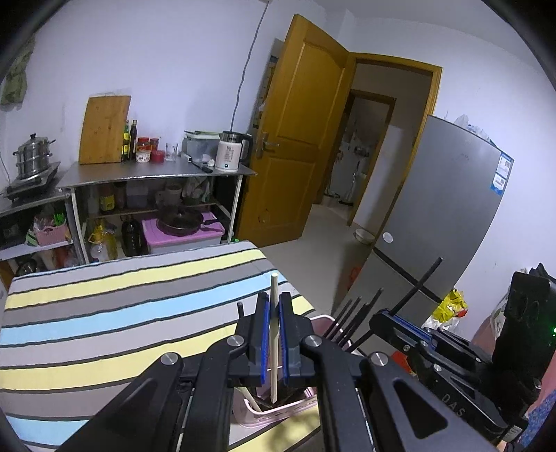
From the spot at pixel (328,190), how far is the spot at pixel (378,173) (meters)? Use a full sentence. The segment joining the spot at pixel (328,190) and the spot at pixel (378,173) has a length of 1.12 m.
From the spot at pixel (317,256), how far is the spot at pixel (283,144) (meters)? Use a full sentence. The segment joining the spot at pixel (317,256) and the spot at pixel (283,144) has a length of 1.12 m.
From the spot at pixel (135,322), how far is the spot at pixel (425,174) (meters)? Use a full sentence. The segment joining the spot at pixel (135,322) and the spot at pixel (425,174) has a length of 1.16 m.
Check the photo: how much farther is the spot at pixel (317,256) than the spot at pixel (425,174) (meters)? Use a full sentence. From the camera, the spot at pixel (317,256) is more distant than the spot at pixel (425,174) by 1.31 m.
i need the depth for the spot at pixel (283,144)
Use meters. Use a full sentence. The z-distance from the camera to the spot at pixel (283,144) is 1.44 m.
Estimate how far from the lens the spot at pixel (135,322) is. Use meters. Use a full sentence. The spot at pixel (135,322) has a depth from the camera of 0.32 m.
does the camera sit more than 0.56 m from the spot at pixel (271,419)
Reply YES or NO. NO
